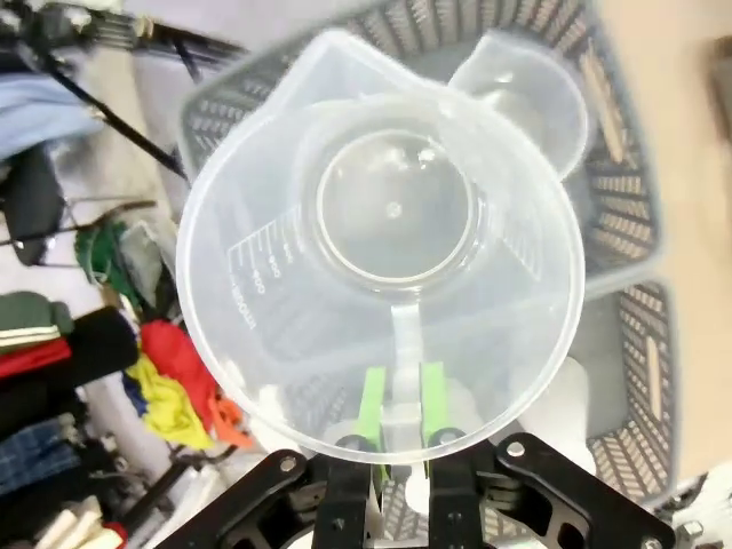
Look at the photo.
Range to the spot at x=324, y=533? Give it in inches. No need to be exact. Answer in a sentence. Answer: The camera is separated from the spot at x=324, y=533 by 3 in.
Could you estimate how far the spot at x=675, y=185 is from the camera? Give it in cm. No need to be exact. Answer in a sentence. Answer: From the viewpoint of this photo, the spot at x=675, y=185 is 32 cm away.
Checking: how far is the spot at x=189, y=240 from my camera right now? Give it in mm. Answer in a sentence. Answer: Measured from the camera, the spot at x=189, y=240 is 86 mm away.
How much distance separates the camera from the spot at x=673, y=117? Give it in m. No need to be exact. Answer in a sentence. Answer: Seen from the camera, the spot at x=673, y=117 lies at a depth of 0.30 m.
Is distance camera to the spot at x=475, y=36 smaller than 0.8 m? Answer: Yep.
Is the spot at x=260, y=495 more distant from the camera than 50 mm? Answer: Yep.
